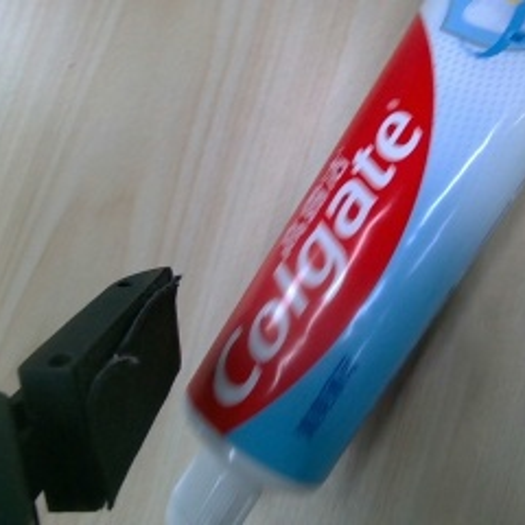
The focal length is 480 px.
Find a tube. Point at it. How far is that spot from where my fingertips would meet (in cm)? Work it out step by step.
Where the fingertips would meet: at (353, 294), depth ≈ 11.4 cm
Tube: at (497, 60), depth ≈ 10.3 cm
Forward = object depth − fingertip depth = 10.3 − 11.4 = -1.1 cm
Right of the fingertips ≈ 3.1 cm
Down from the fingertips ≈ -5.2 cm
Straight-line distance = √(forward² + right² + down²) = √((-1.1)² + 3.1² + (-5.2)²) = 6.2 cm
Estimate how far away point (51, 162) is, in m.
0.15
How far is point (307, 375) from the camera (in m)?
0.10
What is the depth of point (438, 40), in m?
0.11
